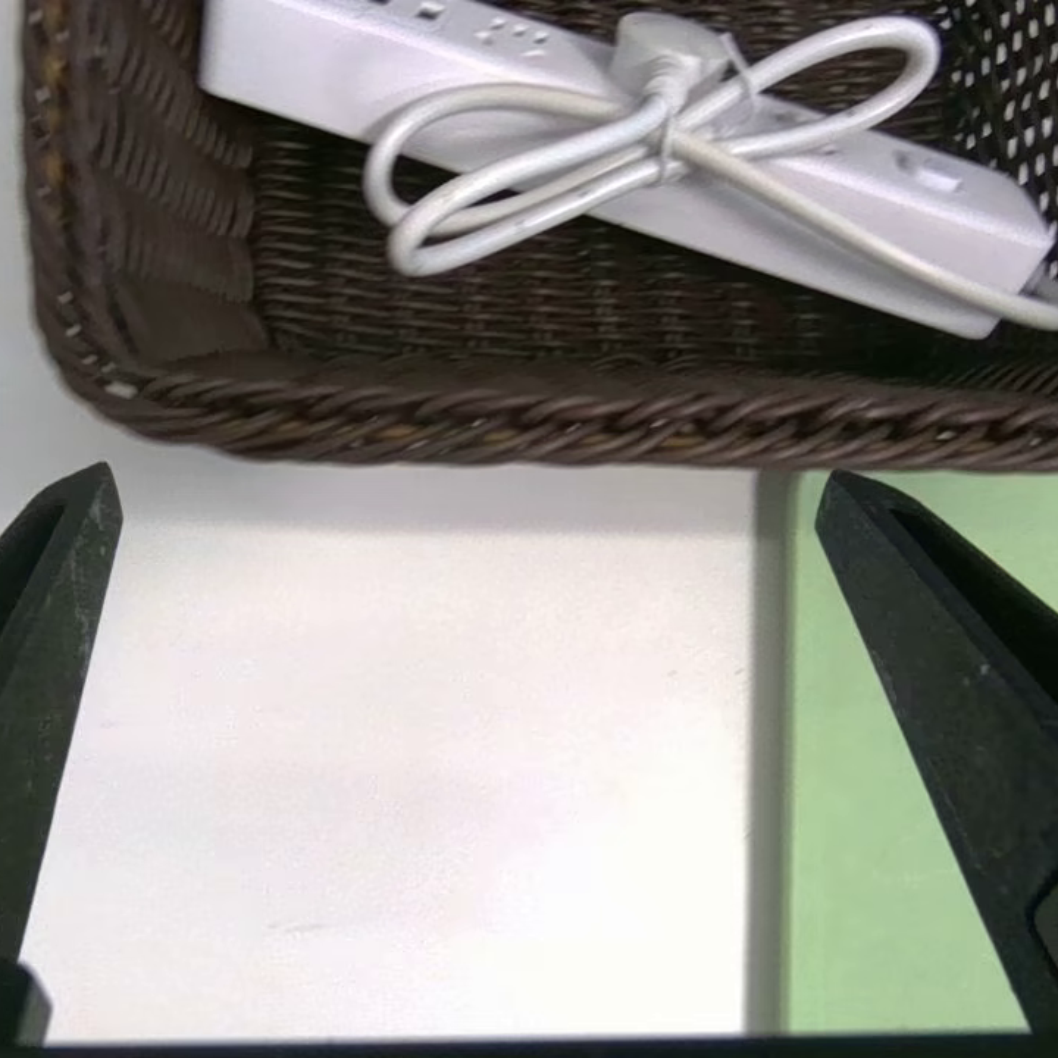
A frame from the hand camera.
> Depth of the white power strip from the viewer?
25.7 centimetres.
